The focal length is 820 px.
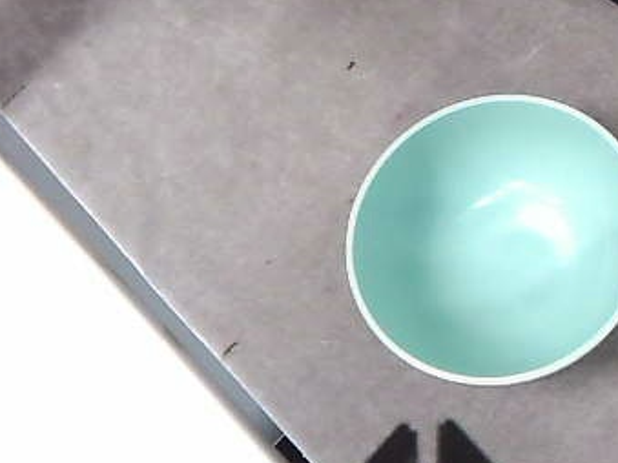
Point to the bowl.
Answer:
(498,236)

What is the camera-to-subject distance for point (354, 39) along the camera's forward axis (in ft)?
1.44

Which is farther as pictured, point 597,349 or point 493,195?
point 493,195

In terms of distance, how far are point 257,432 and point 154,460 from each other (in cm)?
5.2

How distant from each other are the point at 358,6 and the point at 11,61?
0.723 ft

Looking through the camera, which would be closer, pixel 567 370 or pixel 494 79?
pixel 567 370

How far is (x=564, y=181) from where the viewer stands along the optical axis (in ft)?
1.17

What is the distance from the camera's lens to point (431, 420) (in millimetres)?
354

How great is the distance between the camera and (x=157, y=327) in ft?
1.40

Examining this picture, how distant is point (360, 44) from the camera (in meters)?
0.44

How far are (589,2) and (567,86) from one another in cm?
4.6

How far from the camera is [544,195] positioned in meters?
0.36

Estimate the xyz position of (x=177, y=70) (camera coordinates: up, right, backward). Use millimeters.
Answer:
(90, -72, -477)

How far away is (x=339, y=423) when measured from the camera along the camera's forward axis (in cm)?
36.9

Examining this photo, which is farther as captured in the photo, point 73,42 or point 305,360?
point 73,42

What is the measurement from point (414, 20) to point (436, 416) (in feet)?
0.67

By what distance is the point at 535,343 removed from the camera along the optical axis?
0.34 meters

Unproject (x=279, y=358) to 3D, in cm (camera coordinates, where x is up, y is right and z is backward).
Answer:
(-6.0, -1.4, -39.2)
